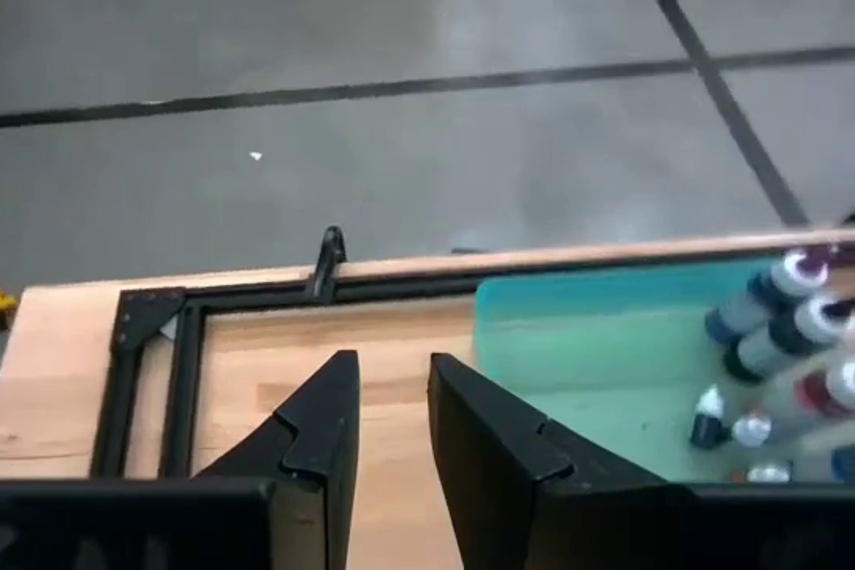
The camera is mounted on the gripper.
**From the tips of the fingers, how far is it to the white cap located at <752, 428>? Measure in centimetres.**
Estimated at 38.3 centimetres.

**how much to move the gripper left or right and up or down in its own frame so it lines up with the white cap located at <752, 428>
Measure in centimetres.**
The gripper should go 27.5 centimetres to the right and 16.2 centimetres down.

